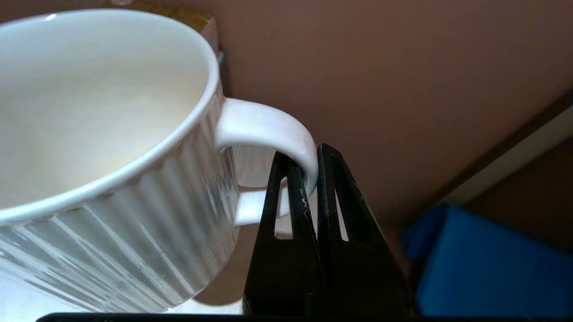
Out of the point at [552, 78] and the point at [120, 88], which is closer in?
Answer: The point at [120, 88].
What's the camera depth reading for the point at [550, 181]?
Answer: 0.495 m.
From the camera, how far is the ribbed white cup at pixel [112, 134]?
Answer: 0.132 m.
